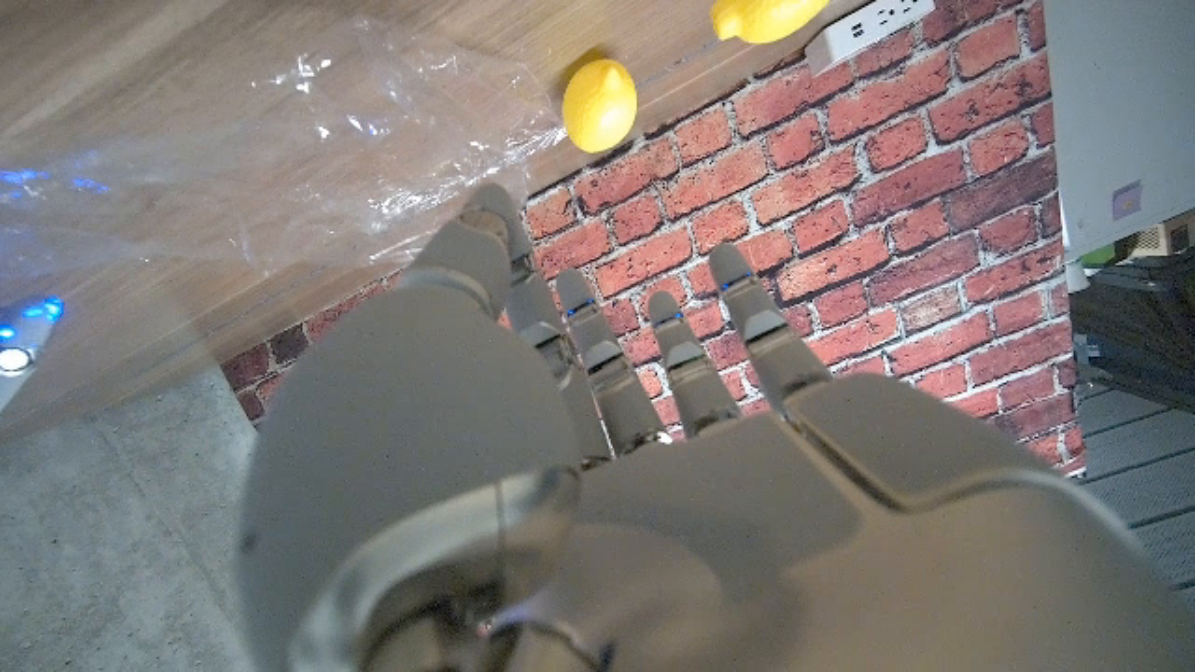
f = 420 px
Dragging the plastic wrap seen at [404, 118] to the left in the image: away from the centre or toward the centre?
away from the centre
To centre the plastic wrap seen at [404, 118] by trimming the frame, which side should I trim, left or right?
right
